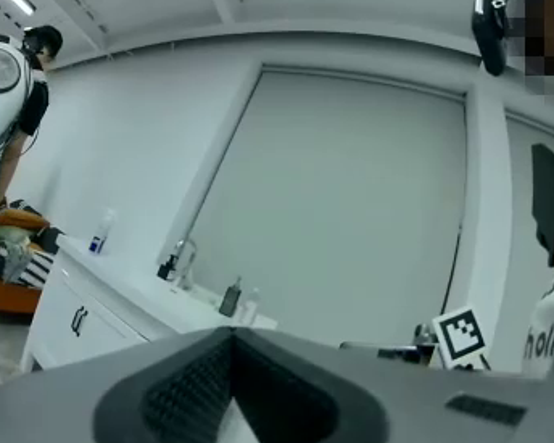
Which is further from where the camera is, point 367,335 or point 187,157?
point 187,157

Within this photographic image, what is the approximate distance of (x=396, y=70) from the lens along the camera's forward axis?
1482mm

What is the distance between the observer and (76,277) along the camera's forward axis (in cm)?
82.0

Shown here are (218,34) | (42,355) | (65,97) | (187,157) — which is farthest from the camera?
(65,97)

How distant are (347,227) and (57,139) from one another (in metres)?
3.041

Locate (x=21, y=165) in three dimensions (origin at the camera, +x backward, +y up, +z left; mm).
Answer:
(-2036, 707, 3229)

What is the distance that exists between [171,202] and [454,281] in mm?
1679

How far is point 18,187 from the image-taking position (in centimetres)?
190.5

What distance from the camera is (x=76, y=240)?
96.1 cm

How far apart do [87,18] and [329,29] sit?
2742 millimetres

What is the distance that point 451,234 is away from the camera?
1.269 m

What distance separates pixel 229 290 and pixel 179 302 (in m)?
0.232

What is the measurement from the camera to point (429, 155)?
140.4 cm

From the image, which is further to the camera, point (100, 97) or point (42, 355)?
point (100, 97)

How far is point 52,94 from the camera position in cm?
239.1

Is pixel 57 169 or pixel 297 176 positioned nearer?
pixel 297 176

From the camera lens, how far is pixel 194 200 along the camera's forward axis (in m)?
1.491

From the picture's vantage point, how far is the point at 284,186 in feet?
4.958

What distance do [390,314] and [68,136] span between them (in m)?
3.203

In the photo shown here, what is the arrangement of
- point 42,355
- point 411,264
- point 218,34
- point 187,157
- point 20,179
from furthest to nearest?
point 20,179
point 218,34
point 187,157
point 411,264
point 42,355

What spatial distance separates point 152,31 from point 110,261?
242.7 centimetres

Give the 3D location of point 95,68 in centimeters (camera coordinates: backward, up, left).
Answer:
(-223.7, 198.7, 225.6)

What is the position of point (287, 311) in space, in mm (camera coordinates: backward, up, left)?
(-1310, -496, -65)
